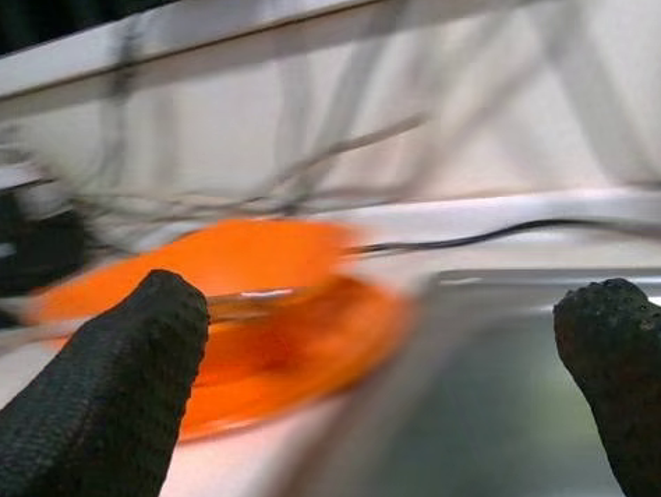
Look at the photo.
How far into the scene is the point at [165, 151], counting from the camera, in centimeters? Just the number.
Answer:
60.3
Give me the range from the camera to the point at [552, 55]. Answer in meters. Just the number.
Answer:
0.405
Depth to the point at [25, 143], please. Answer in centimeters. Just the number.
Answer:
70.7
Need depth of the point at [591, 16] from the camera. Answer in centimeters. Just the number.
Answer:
38.6
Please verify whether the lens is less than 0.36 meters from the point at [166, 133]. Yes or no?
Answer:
no
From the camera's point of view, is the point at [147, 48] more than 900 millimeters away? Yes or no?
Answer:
no
